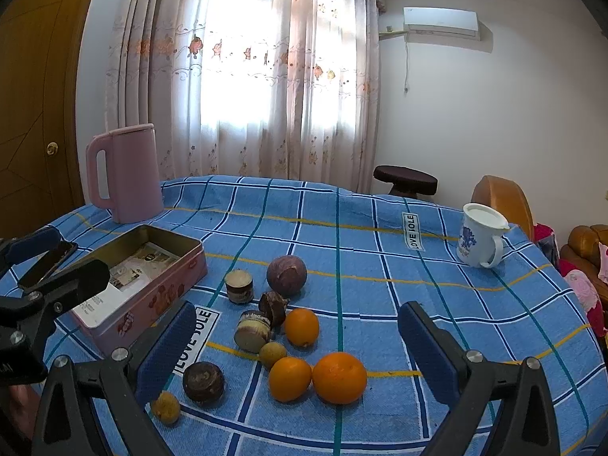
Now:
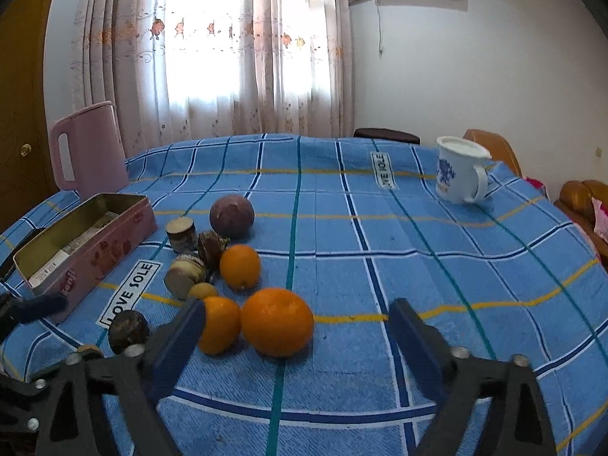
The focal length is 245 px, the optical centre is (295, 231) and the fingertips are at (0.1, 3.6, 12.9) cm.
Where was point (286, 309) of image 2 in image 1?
[350, 370]
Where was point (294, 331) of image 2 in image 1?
[354, 387]
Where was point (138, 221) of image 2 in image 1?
[192, 266]
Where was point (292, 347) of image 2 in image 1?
[352, 398]
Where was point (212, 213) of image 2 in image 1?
[271, 271]
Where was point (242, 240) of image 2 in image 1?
[295, 298]
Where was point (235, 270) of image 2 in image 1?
[300, 332]
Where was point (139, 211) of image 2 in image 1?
[194, 257]
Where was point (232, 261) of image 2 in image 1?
[297, 323]
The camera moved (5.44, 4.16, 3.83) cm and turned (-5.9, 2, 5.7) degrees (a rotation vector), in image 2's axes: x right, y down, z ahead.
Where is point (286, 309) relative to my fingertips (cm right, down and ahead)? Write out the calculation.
In image 1: (350, 370)
Lens distortion: too large to triangulate
Depth by eye ≈ 14.5 cm
Right of the camera = (x − centre x) × depth / focal length = (286 − 295) × 14.5 / 245 = -0.5 cm
Down from the camera = (y − centre y) × depth / focal length = (309 − 231) × 14.5 / 245 = 4.6 cm
From the fingertips = (right, down, depth) − fingertips = (-0.5, 4.6, 14.5) − (0.1, 3.6, 12.9) = (-0.6, 1.0, 1.6) cm
Between the fingers? maybe
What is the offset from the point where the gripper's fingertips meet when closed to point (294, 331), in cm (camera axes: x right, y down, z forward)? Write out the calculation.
In image 1: (354, 387)
Lens distortion: too large to triangulate
Depth by eye ≈ 13.7 cm
Right of the camera ≈ -0.1 cm
Down from the camera ≈ 5.9 cm
From the fingertips = (right, down, depth) − fingertips = (-0.1, 5.9, 13.7) − (0.1, 3.6, 12.9) = (-0.2, 2.3, 0.8) cm
Between the fingers? no
